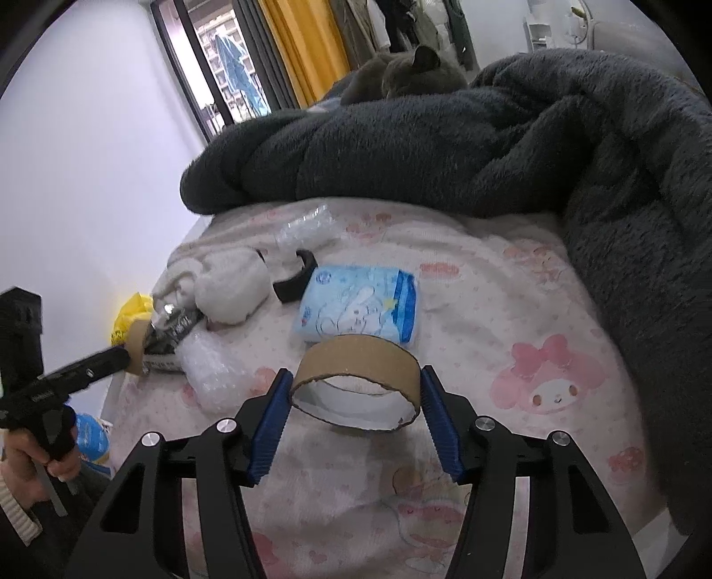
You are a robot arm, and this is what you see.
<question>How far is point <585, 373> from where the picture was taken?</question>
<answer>Around 10.7 cm.</answer>
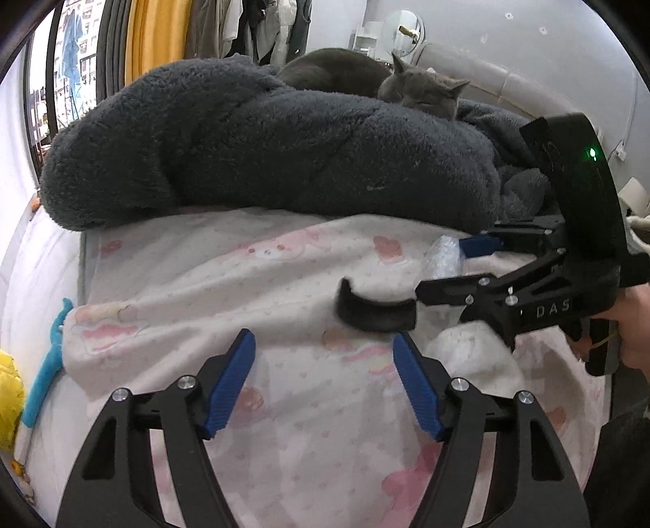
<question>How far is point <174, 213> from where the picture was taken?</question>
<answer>Around 19.2 cm.</answer>
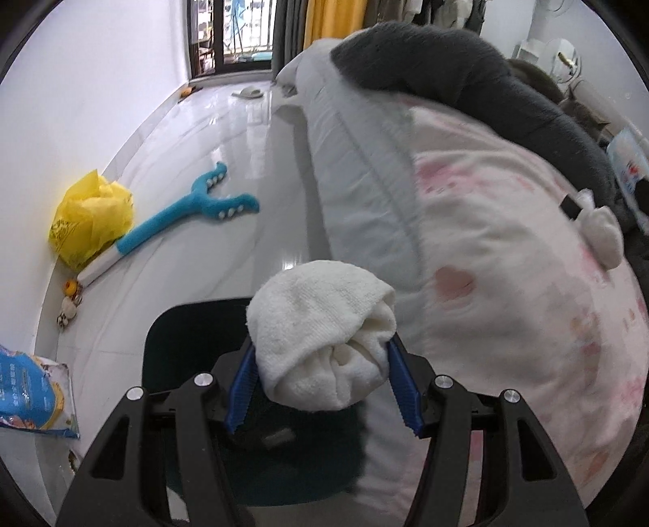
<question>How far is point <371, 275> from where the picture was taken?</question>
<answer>Around 11.3 cm.</answer>
